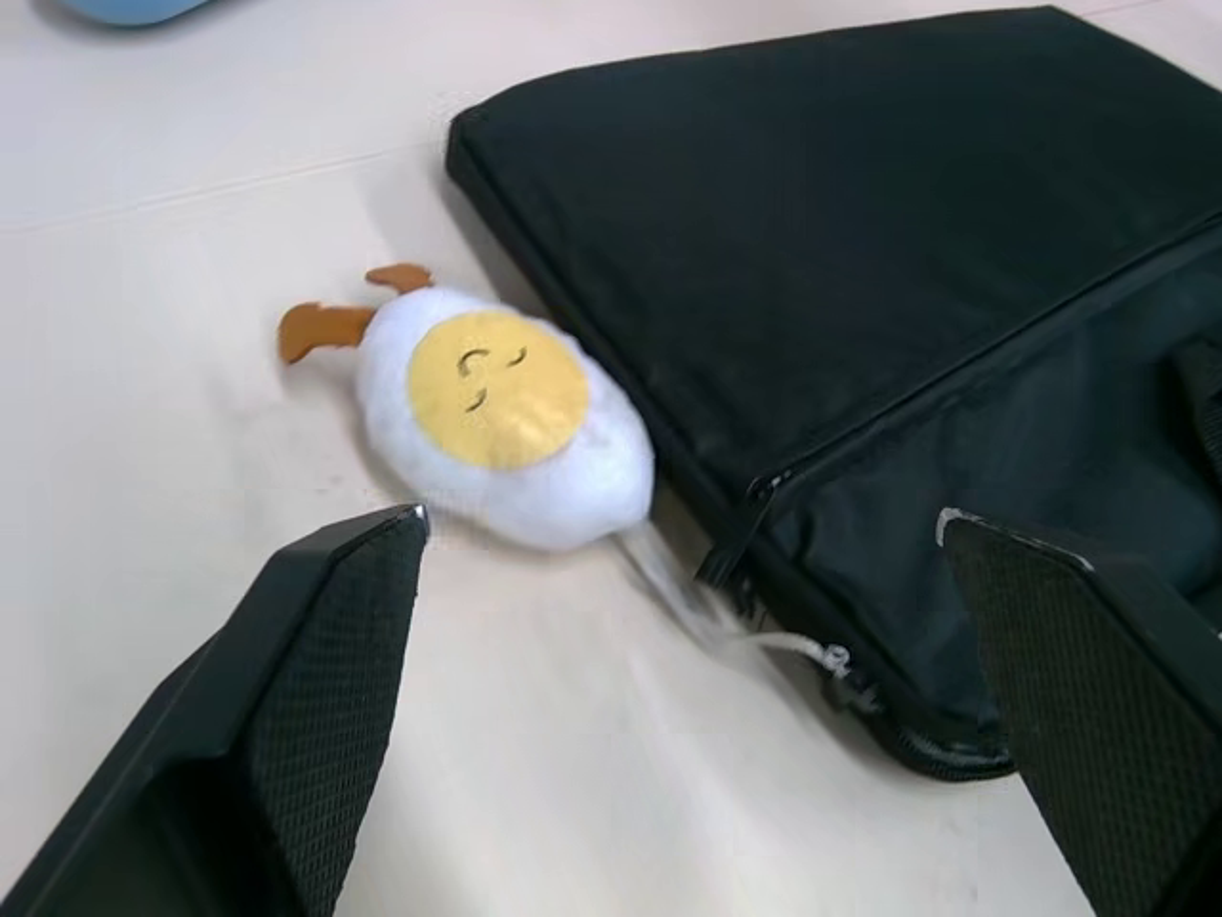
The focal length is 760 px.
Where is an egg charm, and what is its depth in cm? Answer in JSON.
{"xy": [493, 415], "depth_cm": 19.9}
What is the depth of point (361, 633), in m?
0.079
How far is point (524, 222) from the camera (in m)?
0.268
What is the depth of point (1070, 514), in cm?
20.7
